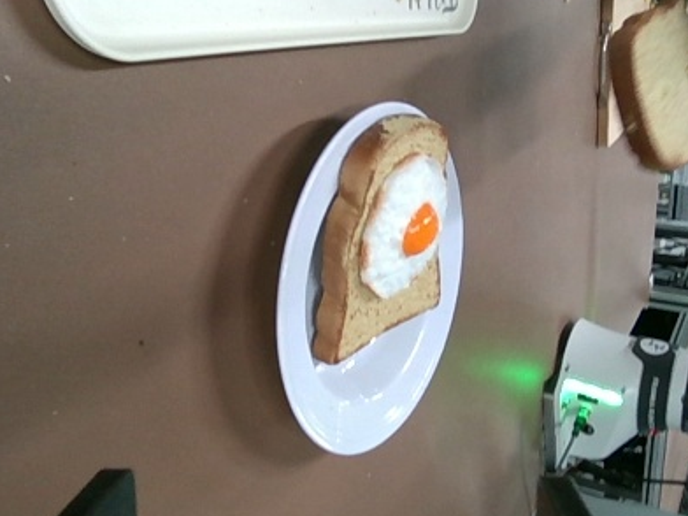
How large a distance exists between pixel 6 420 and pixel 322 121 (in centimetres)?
23.2

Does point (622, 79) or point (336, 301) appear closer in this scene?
point (336, 301)

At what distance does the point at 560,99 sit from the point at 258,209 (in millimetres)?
542

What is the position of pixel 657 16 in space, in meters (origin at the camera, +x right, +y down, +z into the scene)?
(0.215, -0.166, 0.453)

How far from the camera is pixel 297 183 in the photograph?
0.39 metres

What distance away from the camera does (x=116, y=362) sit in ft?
0.99

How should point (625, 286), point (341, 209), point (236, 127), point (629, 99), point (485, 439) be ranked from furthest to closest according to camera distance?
point (625, 286)
point (485, 439)
point (629, 99)
point (341, 209)
point (236, 127)

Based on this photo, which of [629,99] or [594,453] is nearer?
[629,99]

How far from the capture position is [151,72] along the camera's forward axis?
298 millimetres

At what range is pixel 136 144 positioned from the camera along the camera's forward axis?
0.971ft

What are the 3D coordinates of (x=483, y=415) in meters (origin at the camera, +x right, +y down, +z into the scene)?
(0.147, 0.164, 0.706)

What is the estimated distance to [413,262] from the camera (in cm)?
42.7

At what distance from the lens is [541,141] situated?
74.6 cm

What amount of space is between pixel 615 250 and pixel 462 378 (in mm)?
634

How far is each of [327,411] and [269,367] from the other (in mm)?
42

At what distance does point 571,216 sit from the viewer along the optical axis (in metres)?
0.89

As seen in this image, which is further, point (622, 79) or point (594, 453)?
point (594, 453)

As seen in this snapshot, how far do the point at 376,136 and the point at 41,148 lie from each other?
0.586 feet

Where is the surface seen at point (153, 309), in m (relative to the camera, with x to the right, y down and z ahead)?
(-0.087, 0.024, 0.317)

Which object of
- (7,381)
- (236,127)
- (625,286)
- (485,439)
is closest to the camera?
(7,381)

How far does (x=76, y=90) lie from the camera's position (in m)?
0.27

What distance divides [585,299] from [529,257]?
0.31 m

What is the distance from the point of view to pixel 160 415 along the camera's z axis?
0.33m
